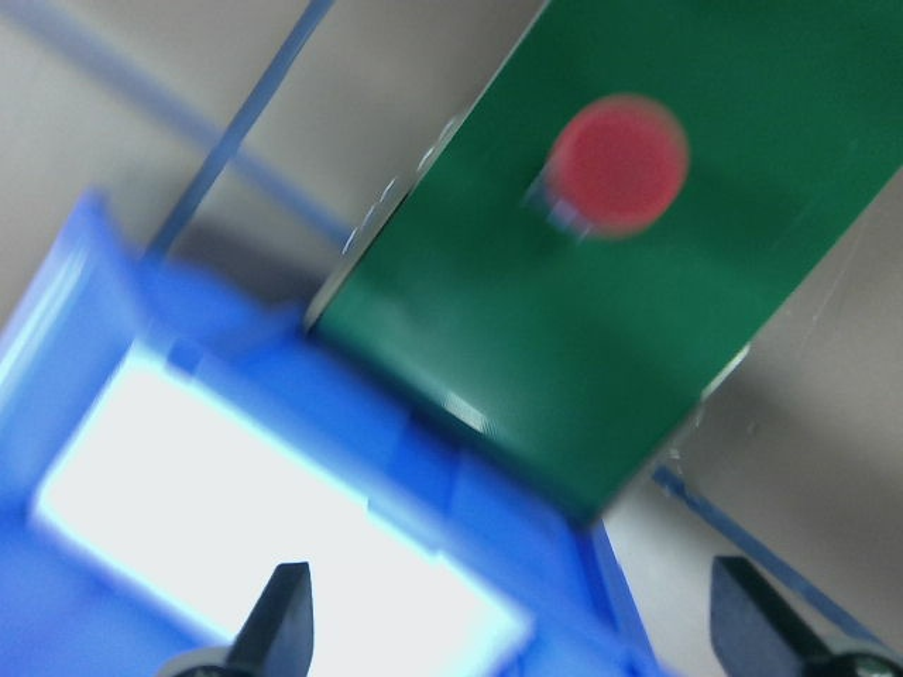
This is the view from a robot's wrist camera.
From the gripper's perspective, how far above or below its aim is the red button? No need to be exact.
To bring the jaws onto the red button vertically in the wrist view, the gripper should travel 0.11 meters up.
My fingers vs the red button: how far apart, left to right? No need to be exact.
In the left-right direction, the red button is displaced from the claw by 0.04 meters right.
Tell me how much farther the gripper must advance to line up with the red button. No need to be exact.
To be level with the red button, the gripper must still advance 0.06 meters.
